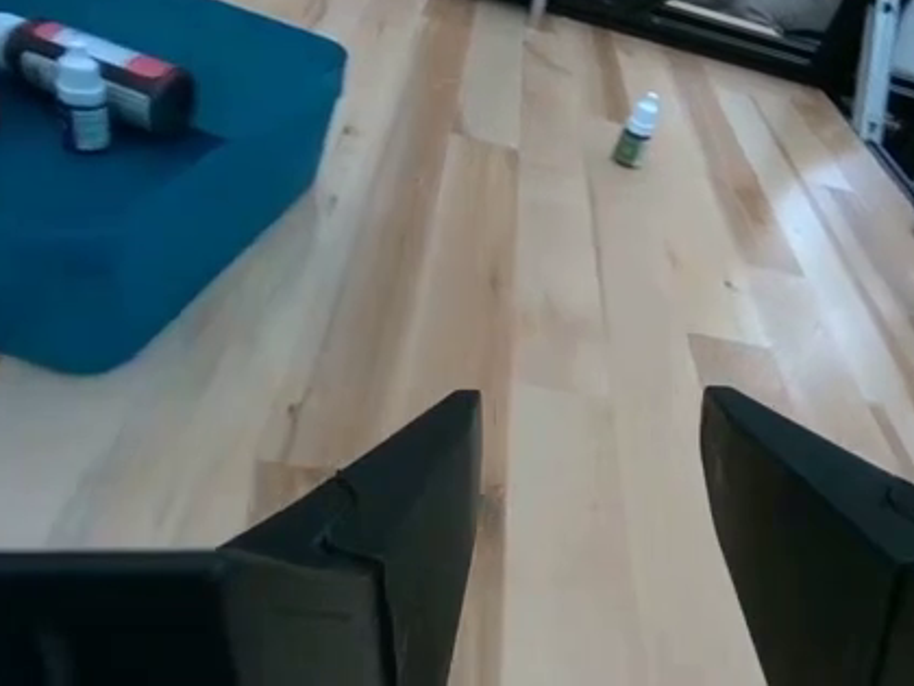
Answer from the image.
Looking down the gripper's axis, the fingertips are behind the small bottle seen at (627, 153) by 14.8 inches.
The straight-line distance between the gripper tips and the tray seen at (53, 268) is 6.8 inches.
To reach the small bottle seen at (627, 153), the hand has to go right.
